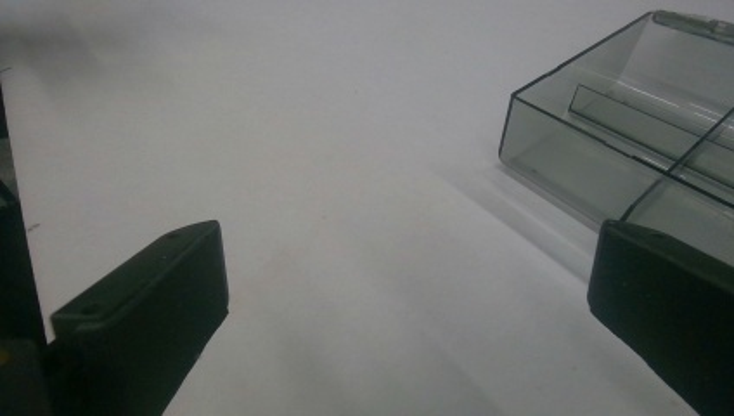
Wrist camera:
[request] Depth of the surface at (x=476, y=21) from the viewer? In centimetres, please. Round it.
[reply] That's 30 cm.
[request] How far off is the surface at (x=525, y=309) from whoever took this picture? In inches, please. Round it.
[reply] Depth: 6 in.
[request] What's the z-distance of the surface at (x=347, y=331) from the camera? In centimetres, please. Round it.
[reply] The camera is 14 cm from the surface at (x=347, y=331).
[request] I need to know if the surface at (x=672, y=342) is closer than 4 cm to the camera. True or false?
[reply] false
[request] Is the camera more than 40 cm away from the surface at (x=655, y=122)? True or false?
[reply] false
